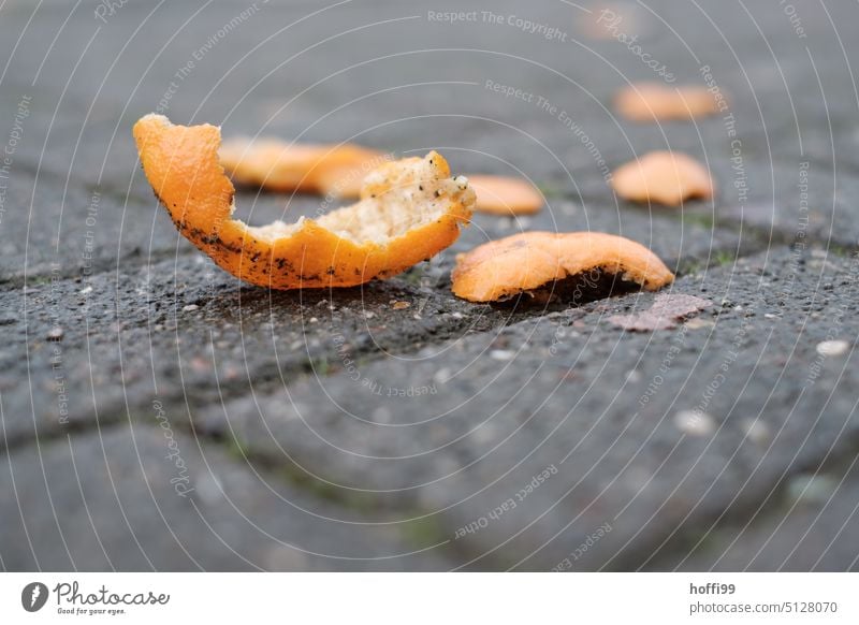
Estimate, in the real 3D scene, the distance from the brown leaf fragment near (661, 313) to the orange peel piece near (305, 247). (in millimeters) Number only.
80
please estimate depth for the brown leaf fragment
(in millimeters) Number only.
278
depth of pixel (134, 392)
(in millimeters) Number only.
252
Is the orange peel piece near (305, 247) at less than 400 millimetres from the camera? (yes/no)
Yes
So how far away from us is pixel (488, 290) in this picture (millimeters)? Number only.
286
Where along the depth axis is pixel (348, 388), counting from the camera (millimeters)? Number only.
249
